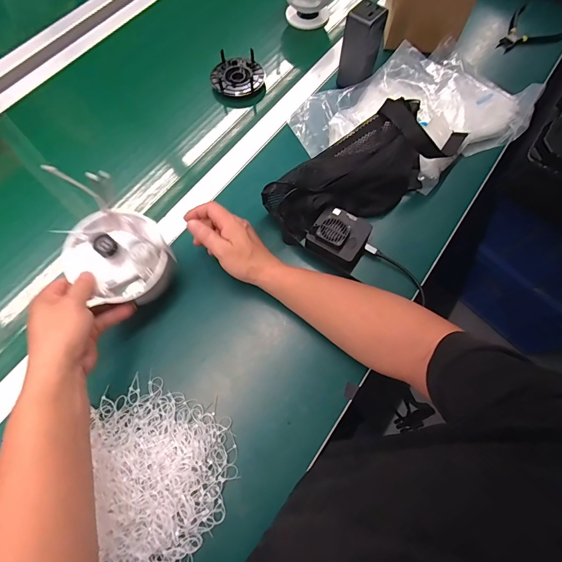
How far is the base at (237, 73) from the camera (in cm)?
64.6
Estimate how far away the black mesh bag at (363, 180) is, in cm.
52.1
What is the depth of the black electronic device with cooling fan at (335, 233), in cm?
50.6
